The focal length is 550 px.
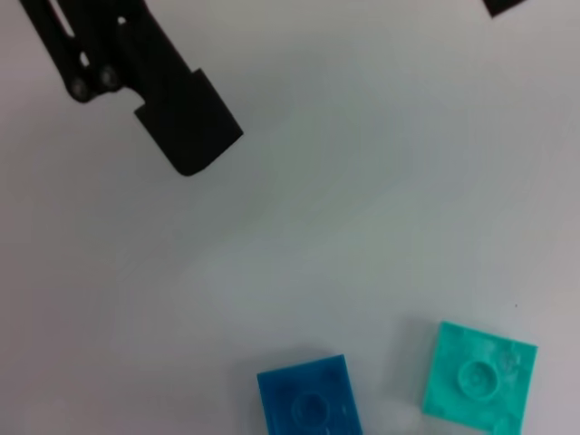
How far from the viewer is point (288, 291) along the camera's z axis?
0.211 meters

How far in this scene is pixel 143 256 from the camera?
0.222 m

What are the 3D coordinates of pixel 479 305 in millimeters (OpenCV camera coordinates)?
(71, 30, 200)

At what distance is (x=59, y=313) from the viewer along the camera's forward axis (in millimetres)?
222

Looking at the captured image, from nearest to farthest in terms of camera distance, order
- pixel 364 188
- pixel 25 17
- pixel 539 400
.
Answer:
1. pixel 539 400
2. pixel 364 188
3. pixel 25 17

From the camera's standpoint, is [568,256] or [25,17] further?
[25,17]

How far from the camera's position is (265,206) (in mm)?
220

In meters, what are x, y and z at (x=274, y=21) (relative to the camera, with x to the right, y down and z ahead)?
(-0.004, -0.087, 0.239)

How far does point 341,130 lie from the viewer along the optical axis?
223 mm

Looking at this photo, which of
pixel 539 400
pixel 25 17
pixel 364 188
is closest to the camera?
pixel 539 400

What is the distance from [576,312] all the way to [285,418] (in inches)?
4.27

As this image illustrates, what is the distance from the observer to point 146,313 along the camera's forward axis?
0.217m

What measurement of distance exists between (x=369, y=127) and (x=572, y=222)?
0.082m

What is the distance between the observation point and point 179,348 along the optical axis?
0.694ft

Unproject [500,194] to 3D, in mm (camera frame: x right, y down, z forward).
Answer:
(81, -10, 208)

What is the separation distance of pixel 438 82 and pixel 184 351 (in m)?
0.145

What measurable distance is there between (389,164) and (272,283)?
0.065m

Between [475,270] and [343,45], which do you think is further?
[343,45]

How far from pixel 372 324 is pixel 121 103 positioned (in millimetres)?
141

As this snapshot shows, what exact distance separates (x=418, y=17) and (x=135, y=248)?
15.0 centimetres

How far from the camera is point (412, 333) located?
20.1 centimetres

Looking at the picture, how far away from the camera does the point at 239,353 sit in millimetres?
208
